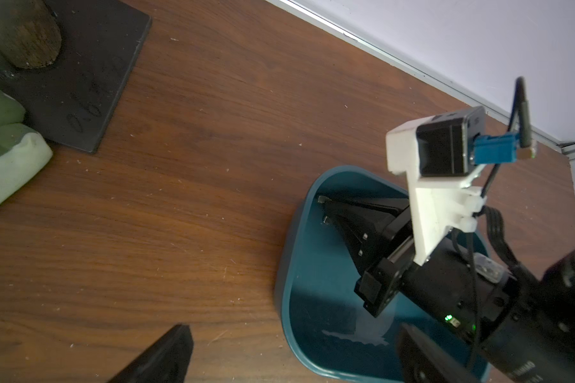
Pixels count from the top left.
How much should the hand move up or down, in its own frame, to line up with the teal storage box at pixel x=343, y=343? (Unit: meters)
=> 0.138 meters down.
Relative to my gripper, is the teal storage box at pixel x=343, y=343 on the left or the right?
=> Right.
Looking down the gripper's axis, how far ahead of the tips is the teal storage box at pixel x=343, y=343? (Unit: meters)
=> 0.082 meters.
